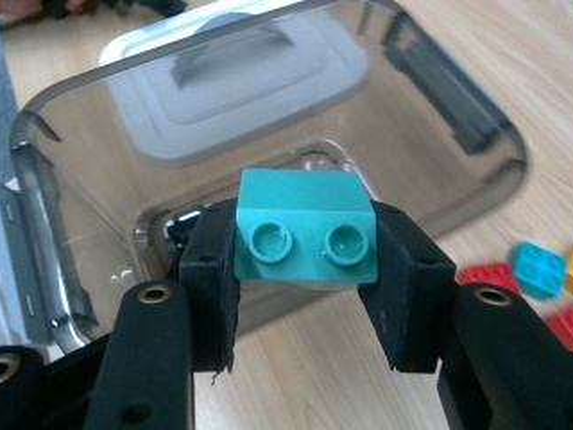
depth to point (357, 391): 26.6 cm.
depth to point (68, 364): 6.4 cm.
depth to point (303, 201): 10.6 cm.
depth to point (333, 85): 37.0 cm.
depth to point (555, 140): 36.8 cm.
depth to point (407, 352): 8.3 cm.
